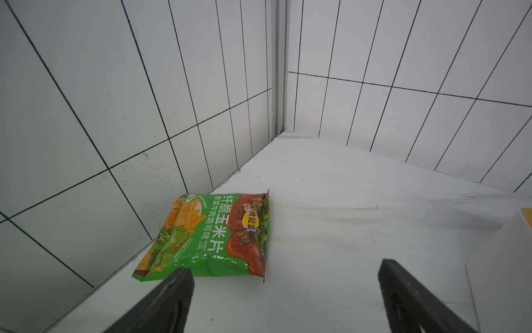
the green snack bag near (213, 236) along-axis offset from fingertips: 97 millimeters
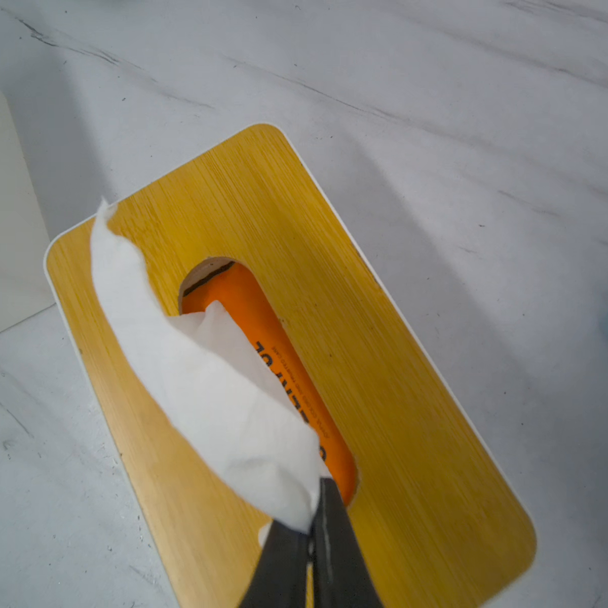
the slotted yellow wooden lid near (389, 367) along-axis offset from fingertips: 52 millimeters
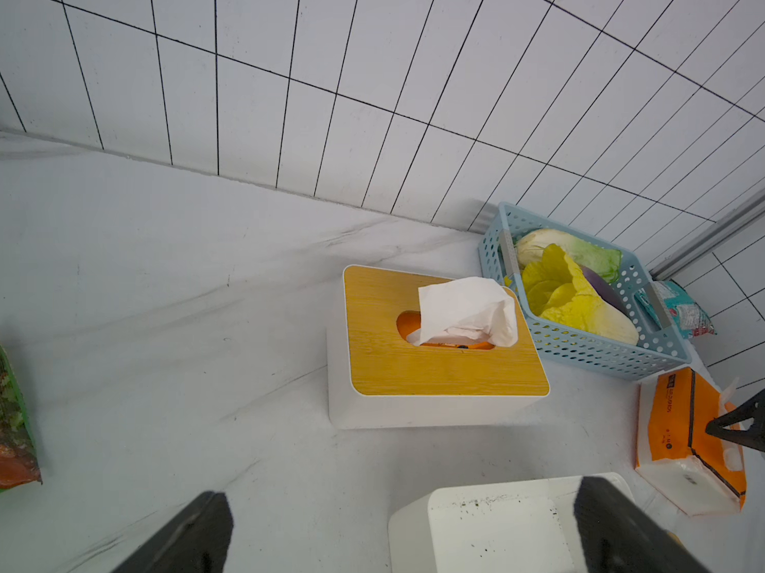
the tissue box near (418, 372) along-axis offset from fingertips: 185 millimeters
